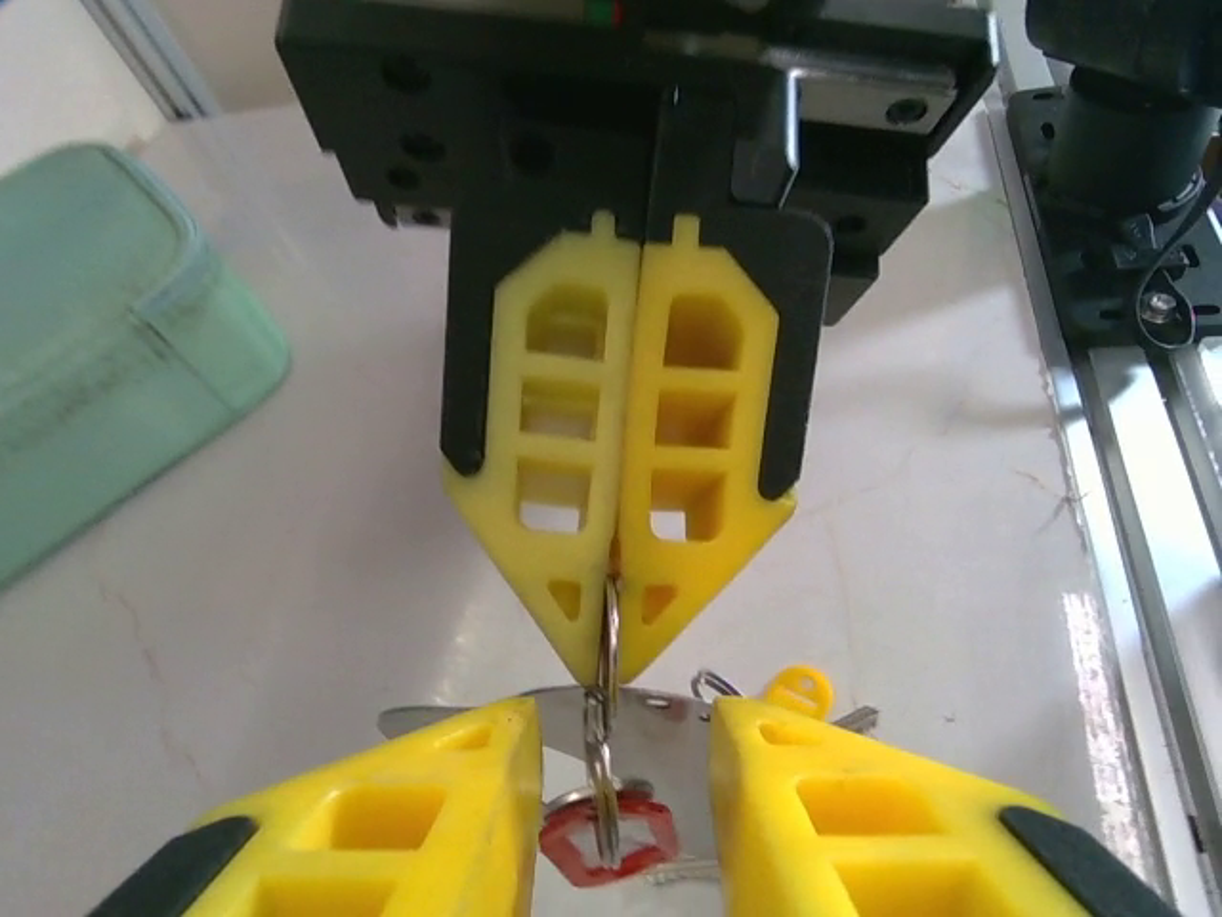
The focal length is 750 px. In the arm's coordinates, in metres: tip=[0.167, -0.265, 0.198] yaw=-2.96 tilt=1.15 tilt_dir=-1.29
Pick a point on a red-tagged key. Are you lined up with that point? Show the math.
Red-tagged key: at (646, 826)
Going straight down, the gripper lands at: (663, 792)
Error right in the image ≈ -0.004 m
Error up in the image ≈ -0.002 m
Image right, in the arm's axes = (cos(yaw), sin(yaw)) = (cos(-2.96), sin(-2.96)) = (-0.984, -0.181)
Image up, in the arm's axes = (-sin(yaw), cos(yaw)) = (0.181, -0.984)
Move = error right * image right + error up * image up = -0.004 * (-0.984, -0.181) + (-0.002) * (0.181, -0.984) = (0.004, 0.003) m
Goal = tip + move = (0.167, -0.265) + (0.004, 0.003) = (0.171, -0.262) m
Length of the move = sqrt(0.004^2 + 0.003^2) = 0.005 m
Lined up (within 0.02 m)? 0.005 < 0.02, so yes
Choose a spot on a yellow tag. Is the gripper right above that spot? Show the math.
Yellow tag: at (799, 688)
Going straight down, the gripper lands at: (663, 792)
Error right in the image ≈ 0.023 m
Error up in the image ≈ 0.074 m
Image right, in the arm's axes = (cos(yaw), sin(yaw)) = (cos(-2.96), sin(-2.96)) = (-0.984, -0.181)
Image up, in the arm's axes = (-sin(yaw), cos(yaw)) = (0.181, -0.984)
Move = error right * image right + error up * image up = 0.023 * (-0.984, -0.181) + 0.074 * (0.181, -0.984) = (-0.009, -0.077) m
Goal = tip + move = (0.167, -0.265) + (-0.009, -0.077) = (0.158, -0.342) m
Length of the move = sqrt((-0.009)^2 + (-0.077)^2) = 0.078 m
Lined up (within 0.02 m)? 0.078 >= 0.02, so no
